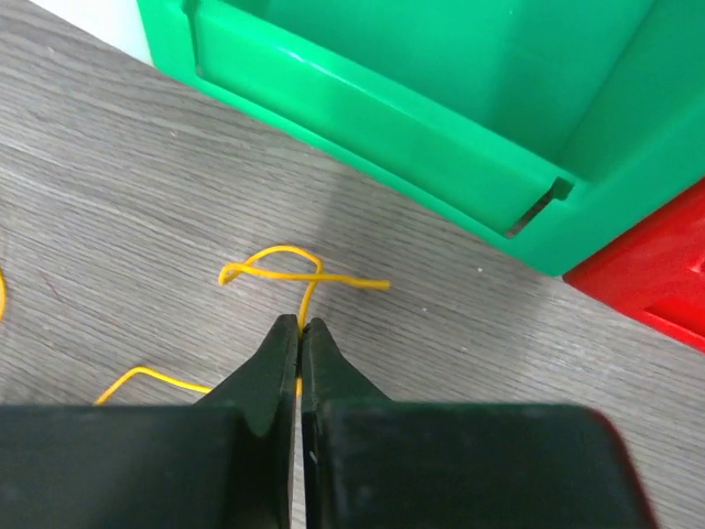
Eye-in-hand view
### Does the spot at <695, 343> appear deeper in the image than the spot at <608, 328>? (yes/no)
no

### Calculate the distance from the spot at <47, 417> to the spot at <608, 328>. [inches] Just the number.
6.0

### From this vantage point, how far off is the spot at <592, 126>, in inches? Just the number.
4.9

### How far is the spot at <592, 126> from the spot at <13, 227>, in inches? Just the number.
8.0

### Tell me how far into the scene the spot at <13, 227> sits, measured from the camera. [inches] Just the number.
7.0

